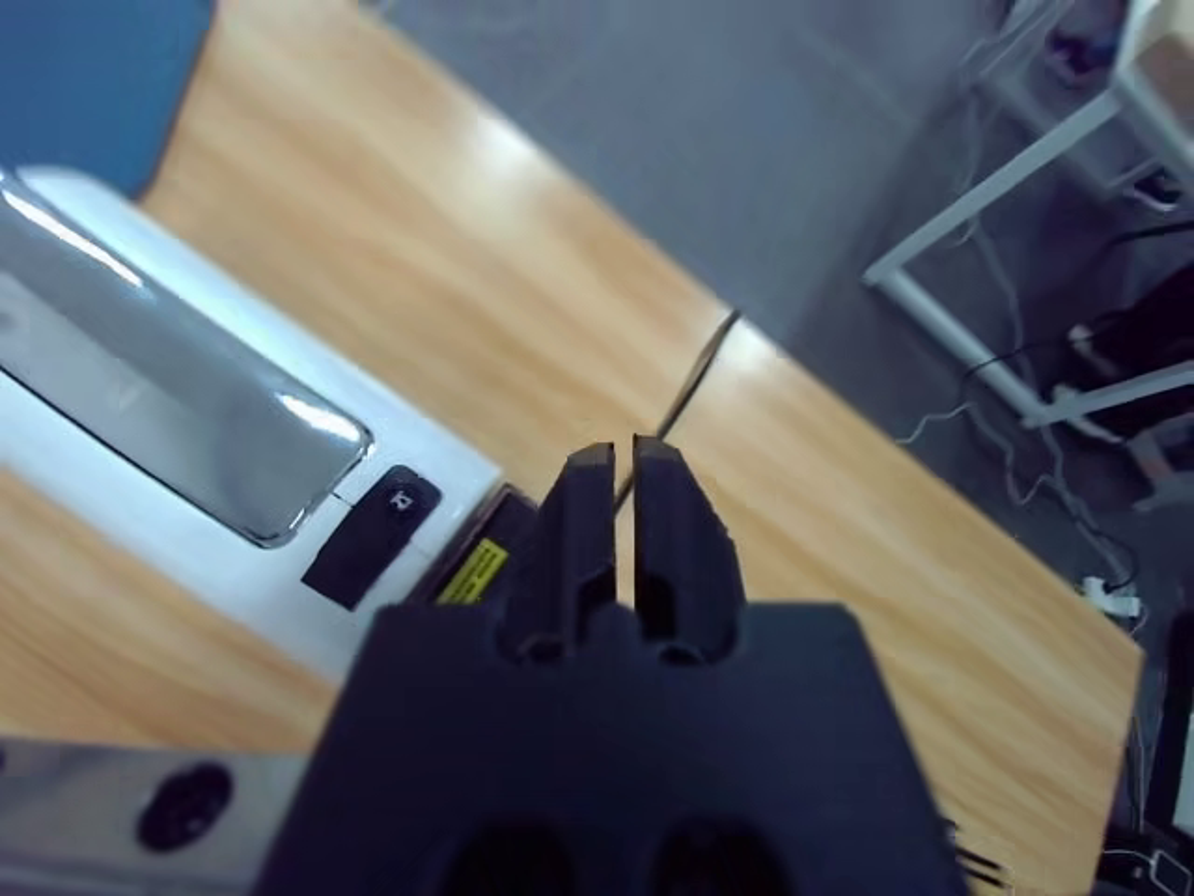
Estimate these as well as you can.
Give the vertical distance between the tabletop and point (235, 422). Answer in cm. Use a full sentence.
Point (235, 422) is 21.8 cm above the tabletop.

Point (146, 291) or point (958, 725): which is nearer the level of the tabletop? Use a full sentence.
Of point (146, 291) and point (958, 725), point (958, 725) is lower.

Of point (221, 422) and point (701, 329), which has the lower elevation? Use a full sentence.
Of point (221, 422) and point (701, 329), point (701, 329) is lower.

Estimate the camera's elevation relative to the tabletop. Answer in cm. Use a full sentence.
The camera is 42.0 cm above the tabletop.

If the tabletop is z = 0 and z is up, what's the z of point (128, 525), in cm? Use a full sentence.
Measured up from the tabletop, point (128, 525) is at 20.5 cm.

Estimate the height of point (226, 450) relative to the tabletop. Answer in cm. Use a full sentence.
Relative to the tabletop, the height of point (226, 450) is 21.8 cm.

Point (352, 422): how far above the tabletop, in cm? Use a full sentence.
Point (352, 422) is 21.7 cm above the tabletop.

